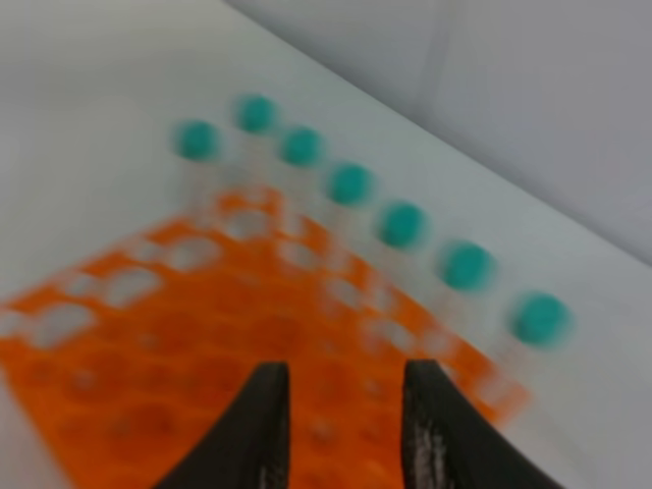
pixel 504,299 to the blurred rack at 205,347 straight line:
6.5in.
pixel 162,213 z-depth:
16.5in.
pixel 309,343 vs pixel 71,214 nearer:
Pixel 309,343.
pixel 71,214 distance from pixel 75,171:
1.8in.
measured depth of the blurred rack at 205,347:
12.4in.
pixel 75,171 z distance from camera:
17.6in.
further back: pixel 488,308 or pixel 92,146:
Pixel 92,146.
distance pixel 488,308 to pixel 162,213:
8.8in.
